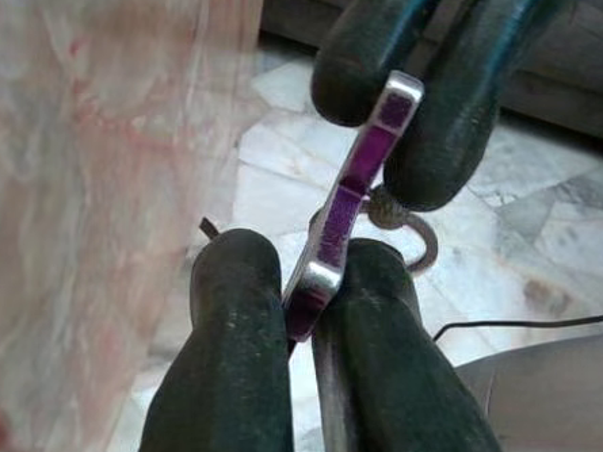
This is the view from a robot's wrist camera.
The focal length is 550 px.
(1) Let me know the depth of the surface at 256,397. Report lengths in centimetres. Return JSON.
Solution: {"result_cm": 6.1}
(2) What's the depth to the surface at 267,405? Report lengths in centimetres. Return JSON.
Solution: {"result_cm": 6.1}
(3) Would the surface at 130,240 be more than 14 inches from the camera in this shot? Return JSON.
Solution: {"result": true}
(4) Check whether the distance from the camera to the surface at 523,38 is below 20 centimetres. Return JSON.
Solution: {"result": true}
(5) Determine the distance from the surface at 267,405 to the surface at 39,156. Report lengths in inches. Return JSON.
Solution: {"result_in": 9.9}
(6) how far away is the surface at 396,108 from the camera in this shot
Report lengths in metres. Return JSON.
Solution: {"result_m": 0.091}
